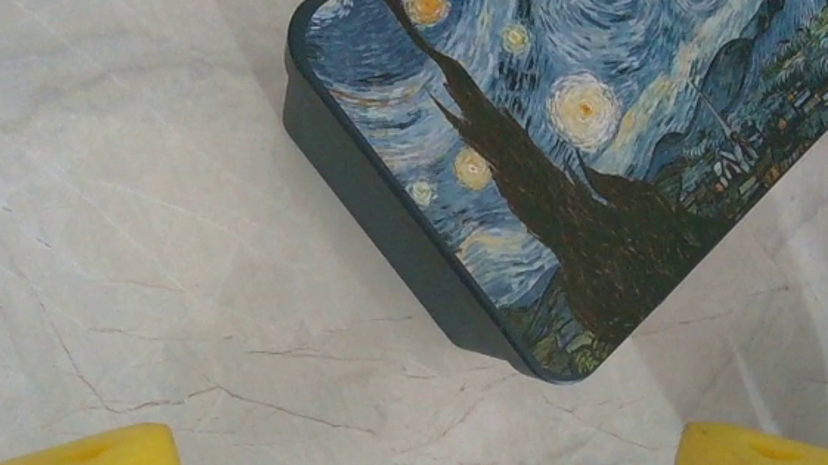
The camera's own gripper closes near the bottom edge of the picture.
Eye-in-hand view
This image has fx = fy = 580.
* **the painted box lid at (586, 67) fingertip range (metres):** 0.12
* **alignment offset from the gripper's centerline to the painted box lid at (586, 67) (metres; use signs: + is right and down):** (0.05, -0.04)
